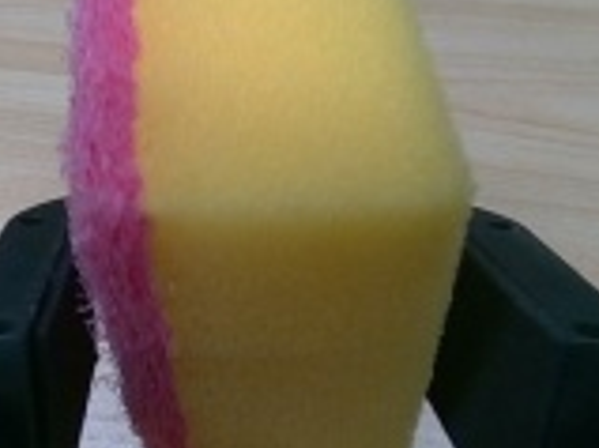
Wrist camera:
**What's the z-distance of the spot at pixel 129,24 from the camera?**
6.7 cm

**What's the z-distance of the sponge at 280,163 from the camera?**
5.9 cm

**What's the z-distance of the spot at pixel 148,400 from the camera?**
7.8 cm

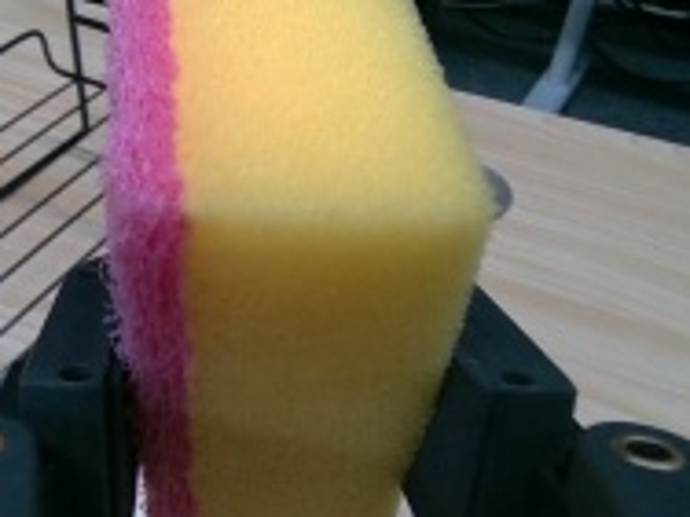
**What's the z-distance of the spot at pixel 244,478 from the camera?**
7.4 cm

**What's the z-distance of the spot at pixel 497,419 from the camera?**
7.3 cm

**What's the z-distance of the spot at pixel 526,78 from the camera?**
179.1 cm

